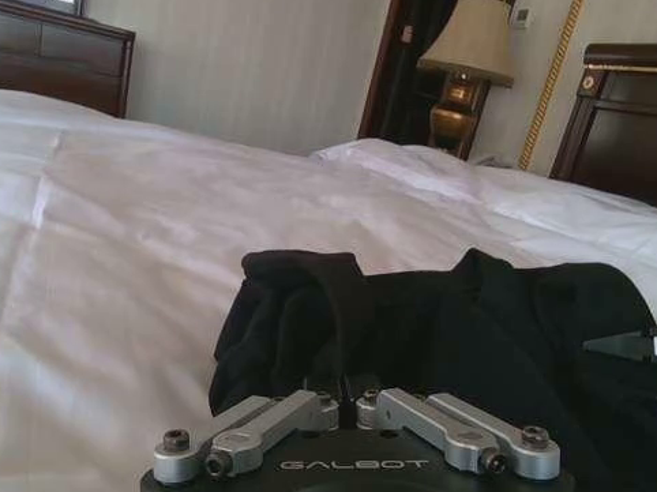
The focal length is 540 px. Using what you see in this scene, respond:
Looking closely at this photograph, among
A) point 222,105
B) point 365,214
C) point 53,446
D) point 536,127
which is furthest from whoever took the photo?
point 222,105

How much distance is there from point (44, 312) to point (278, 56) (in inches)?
127.79

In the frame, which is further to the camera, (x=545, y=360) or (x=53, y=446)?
(x=545, y=360)

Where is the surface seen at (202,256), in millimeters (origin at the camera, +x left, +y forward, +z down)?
(108, 455, 10)

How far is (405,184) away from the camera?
1277 mm

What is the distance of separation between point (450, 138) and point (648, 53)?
80.9 centimetres

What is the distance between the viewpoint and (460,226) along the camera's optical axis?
2.724ft

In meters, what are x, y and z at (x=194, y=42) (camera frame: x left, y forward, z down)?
(0.771, 3.073, -1.164)

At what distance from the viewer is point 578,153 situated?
81.35 inches

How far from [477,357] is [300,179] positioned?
0.702m

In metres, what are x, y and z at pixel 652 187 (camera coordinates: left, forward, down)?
(-1.071, 1.811, -0.193)

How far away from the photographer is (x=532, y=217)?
3.351 ft

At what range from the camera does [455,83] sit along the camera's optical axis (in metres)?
2.434

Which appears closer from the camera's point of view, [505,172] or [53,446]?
[53,446]

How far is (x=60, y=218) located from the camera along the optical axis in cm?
44.7

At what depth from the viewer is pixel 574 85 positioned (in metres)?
2.149

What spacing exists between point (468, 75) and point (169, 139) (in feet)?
5.489

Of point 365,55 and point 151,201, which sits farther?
point 365,55

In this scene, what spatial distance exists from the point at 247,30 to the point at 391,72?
0.945 meters

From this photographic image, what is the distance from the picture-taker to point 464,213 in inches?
39.09

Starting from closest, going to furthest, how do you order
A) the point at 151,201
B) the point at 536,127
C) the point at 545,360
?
the point at 545,360 → the point at 151,201 → the point at 536,127

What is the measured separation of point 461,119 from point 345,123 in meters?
1.347

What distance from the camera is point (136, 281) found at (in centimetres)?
36.1
